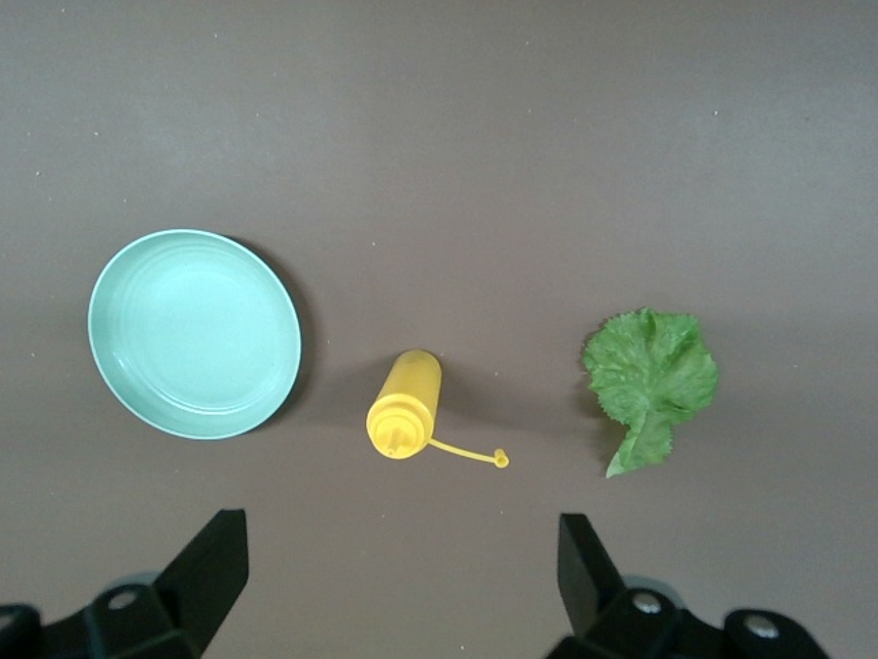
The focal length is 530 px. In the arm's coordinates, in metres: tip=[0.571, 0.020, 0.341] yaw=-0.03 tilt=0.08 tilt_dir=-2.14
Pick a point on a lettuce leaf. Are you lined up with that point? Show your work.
Lettuce leaf: pixel (650, 367)
Going straight down, the gripper lands at: (442, 327)
Error right in the picture ≈ 0.191 m
Error up in the picture ≈ -0.037 m
Picture right, in the arm's axes = (cos(yaw), sin(yaw)) = (cos(-0.03), sin(-0.03)) = (1.000, -0.030)
Picture up, in the arm's axes = (-sin(yaw), cos(yaw)) = (0.030, 1.000)
Move = error right × picture right + error up × picture up = 0.191 × (1.000, -0.030) + (-0.037) × (0.030, 1.000) = (0.190, -0.043) m
New position = tip + move = (0.571, 0.020) + (0.190, -0.043) = (0.761, -0.023) m
Length of the move = √(0.190² + (-0.043)²) = 0.195 m
Lined up (within 0.02 m)? 0.195 ≥ 0.02, so no
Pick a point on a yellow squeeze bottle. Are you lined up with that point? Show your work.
Yellow squeeze bottle: pixel (401, 422)
Going straight down, the gripper lands at: (442, 327)
Error right in the picture ≈ -0.025 m
Error up in the picture ≈ -0.039 m
Picture right, in the arm's axes = (cos(yaw), sin(yaw)) = (cos(-0.03), sin(-0.03)) = (1.000, -0.030)
Picture up, in the arm's axes = (-sin(yaw), cos(yaw)) = (0.030, 1.000)
Move = error right × picture right + error up × picture up = -0.025 × (1.000, -0.030) + (-0.039) × (0.030, 1.000) = (-0.026, -0.038) m
New position = tip + move = (0.571, 0.020) + (-0.026, -0.038) = (0.545, -0.018) m
Length of the move = √((-0.026)² + (-0.038)²) = 0.046 m
Lined up (within 0.02 m)? 0.046 ≥ 0.02, so no
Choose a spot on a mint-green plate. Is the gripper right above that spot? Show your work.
Mint-green plate: pixel (194, 323)
Going straight down, the gripper lands at: (442, 327)
Error right in the picture ≈ -0.236 m
Error up in the picture ≈ 0.006 m
Picture right, in the arm's axes = (cos(yaw), sin(yaw)) = (cos(-0.03), sin(-0.03)) = (1.000, -0.030)
Picture up, in the arm's axes = (-sin(yaw), cos(yaw)) = (0.030, 1.000)
Move = error right × picture right + error up × picture up = -0.236 × (1.000, -0.030) + 0.006 × (0.030, 1.000) = (-0.236, 0.013) m
New position = tip + move = (0.571, 0.020) + (-0.236, 0.013) = (0.335, 0.033) m
Length of the move = √((-0.236)² + 0.013²) = 0.236 m
Lined up (within 0.02 m)? 0.236 ≥ 0.02, so no
